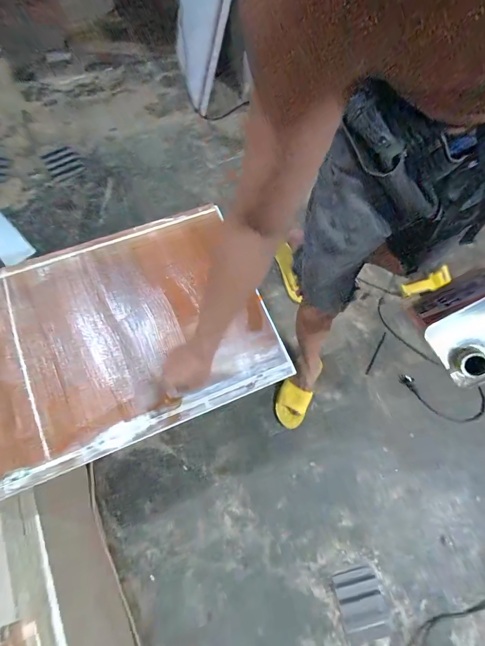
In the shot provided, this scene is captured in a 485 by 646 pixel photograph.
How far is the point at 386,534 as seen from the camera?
1012mm

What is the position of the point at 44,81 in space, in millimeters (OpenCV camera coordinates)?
(-1035, -1265, 1621)

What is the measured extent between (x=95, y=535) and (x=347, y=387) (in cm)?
106.9

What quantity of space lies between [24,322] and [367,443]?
1.126 m

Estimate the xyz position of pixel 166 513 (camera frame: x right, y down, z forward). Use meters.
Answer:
(-0.249, 0.624, 1.013)

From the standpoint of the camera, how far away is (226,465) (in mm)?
1054

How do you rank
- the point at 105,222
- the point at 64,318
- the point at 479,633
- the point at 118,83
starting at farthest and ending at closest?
1. the point at 118,83
2. the point at 105,222
3. the point at 479,633
4. the point at 64,318

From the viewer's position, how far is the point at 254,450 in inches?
41.83

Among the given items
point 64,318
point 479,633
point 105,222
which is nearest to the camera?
point 64,318

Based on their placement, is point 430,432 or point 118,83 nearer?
point 430,432

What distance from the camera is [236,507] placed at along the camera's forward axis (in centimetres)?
101.6

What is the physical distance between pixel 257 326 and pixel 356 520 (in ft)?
2.510

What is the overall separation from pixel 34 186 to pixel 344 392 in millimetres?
1591

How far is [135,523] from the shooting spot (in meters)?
0.991

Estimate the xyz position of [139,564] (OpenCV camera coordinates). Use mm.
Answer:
(-312, 734, 942)

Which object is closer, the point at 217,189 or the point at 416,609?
the point at 416,609

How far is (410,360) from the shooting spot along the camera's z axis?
120.6 centimetres

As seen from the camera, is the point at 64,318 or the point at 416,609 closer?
the point at 64,318

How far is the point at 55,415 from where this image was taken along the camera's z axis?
0.650 metres

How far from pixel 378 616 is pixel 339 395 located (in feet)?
2.170

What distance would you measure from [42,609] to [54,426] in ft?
1.240

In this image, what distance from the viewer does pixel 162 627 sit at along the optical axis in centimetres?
90.7

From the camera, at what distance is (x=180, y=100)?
69.73 inches
